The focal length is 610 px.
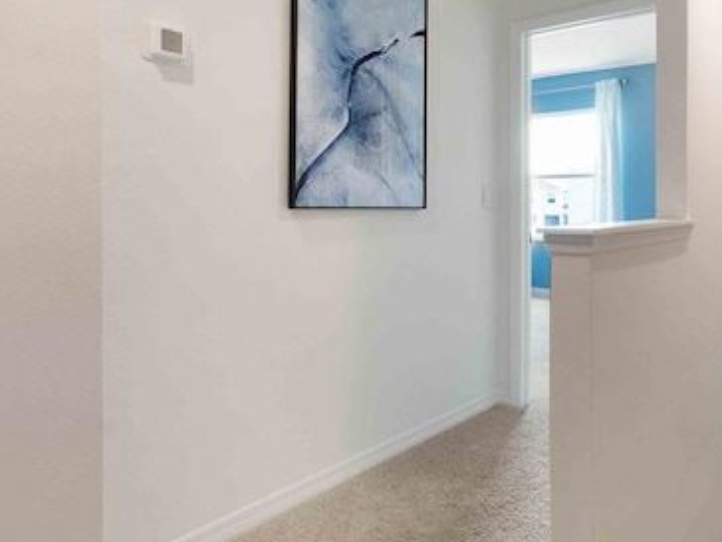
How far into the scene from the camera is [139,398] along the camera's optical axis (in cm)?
187

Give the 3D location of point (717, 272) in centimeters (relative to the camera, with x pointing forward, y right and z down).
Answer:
(233, 146, 1)

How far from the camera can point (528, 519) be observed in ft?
6.97

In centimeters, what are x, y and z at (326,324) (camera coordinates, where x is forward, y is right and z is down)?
(237, -12, 20)

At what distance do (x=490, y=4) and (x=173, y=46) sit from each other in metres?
1.88

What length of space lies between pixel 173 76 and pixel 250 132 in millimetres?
299

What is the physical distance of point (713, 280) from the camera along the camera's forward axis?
230cm

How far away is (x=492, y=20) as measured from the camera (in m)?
3.08

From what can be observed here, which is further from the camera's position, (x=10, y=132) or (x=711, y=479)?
(x=711, y=479)

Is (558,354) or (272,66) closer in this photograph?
(558,354)

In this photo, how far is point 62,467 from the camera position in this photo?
178 centimetres

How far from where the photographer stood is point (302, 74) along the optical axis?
2161 mm

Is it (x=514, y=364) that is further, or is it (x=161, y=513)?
(x=514, y=364)

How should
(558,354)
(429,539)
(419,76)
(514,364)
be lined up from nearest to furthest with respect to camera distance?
(558,354) → (429,539) → (419,76) → (514,364)

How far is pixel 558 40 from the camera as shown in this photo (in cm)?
511

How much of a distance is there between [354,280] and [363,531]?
35.5 inches

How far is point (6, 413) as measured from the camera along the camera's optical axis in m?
1.73

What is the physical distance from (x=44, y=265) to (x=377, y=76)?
1379mm

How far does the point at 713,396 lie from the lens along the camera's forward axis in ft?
7.65

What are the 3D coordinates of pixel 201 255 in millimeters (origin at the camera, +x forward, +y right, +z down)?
(1971, -479, -55)

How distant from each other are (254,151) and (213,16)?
43 centimetres

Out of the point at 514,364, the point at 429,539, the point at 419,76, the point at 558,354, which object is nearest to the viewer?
the point at 558,354

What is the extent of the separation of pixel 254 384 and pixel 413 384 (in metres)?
0.87
